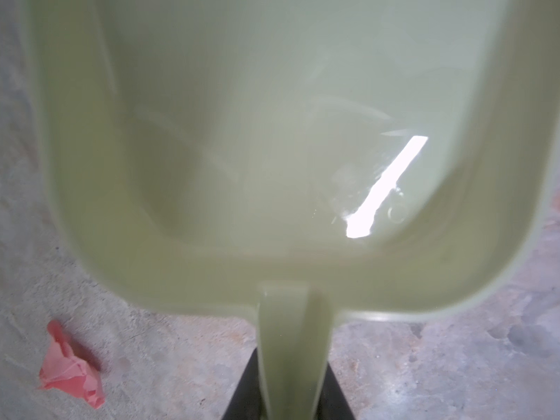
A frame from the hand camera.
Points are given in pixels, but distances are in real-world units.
Tell me how far it is between the spot at pixel x=536, y=258 and the spot at pixel x=19, y=392. Answer: Approximately 0.420m
distance camera the spot at pixel x=19, y=392 Answer: Approximately 0.225m
Has the spot at pixel x=30, y=296 got more than 0.1m of space between it and the camera? (Y/N) Answer: Y
